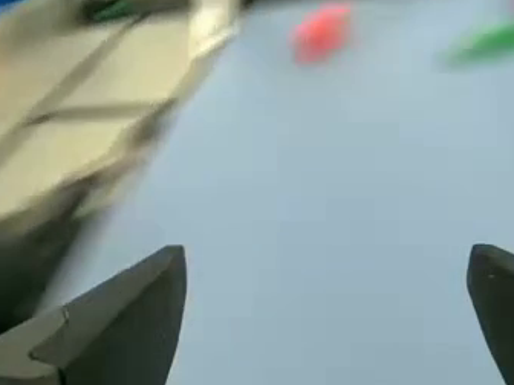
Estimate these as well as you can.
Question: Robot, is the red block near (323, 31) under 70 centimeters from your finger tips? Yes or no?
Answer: yes

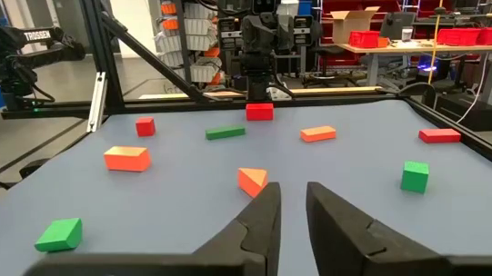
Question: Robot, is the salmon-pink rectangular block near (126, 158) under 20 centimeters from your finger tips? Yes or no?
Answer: no

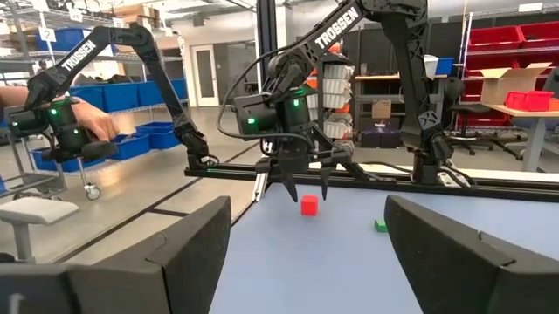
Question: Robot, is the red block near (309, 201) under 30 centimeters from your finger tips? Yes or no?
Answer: no

